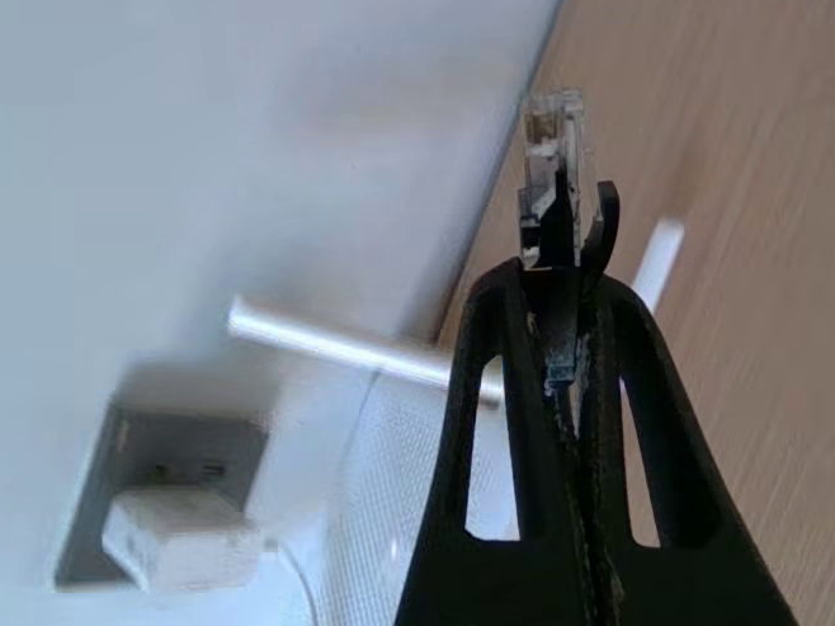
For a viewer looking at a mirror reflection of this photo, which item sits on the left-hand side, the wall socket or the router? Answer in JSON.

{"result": "the router"}

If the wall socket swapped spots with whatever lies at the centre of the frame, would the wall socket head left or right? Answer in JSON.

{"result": "right"}

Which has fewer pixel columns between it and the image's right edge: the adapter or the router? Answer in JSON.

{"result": "the router"}

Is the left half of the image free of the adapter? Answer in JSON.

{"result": "no"}

